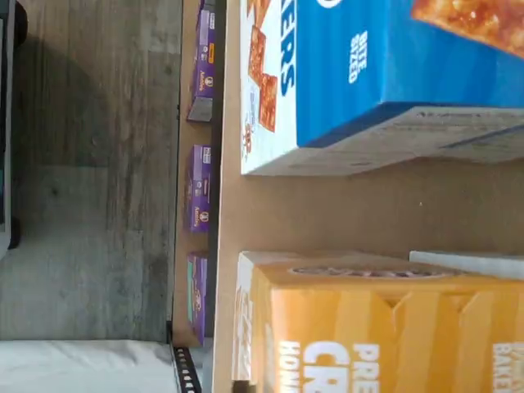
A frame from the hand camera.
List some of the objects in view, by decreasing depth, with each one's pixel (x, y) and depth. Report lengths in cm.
- white cloth: [122, 366]; 91.3 cm
- purple box: [196, 261]; 81.5 cm
- purple box: [202, 83]; 78.3 cm
- purple box: [198, 174]; 77.4 cm
- blue cracker box: [328, 87]; 16.7 cm

